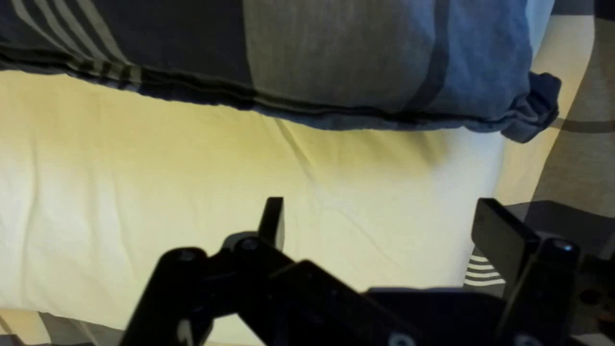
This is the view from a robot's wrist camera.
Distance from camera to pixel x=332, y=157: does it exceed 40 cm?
No
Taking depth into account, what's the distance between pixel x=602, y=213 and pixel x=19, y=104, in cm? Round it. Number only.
49
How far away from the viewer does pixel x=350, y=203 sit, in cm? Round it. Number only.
26
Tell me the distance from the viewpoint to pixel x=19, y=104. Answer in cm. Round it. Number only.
27
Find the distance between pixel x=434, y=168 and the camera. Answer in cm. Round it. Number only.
25
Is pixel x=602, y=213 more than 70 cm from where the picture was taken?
No
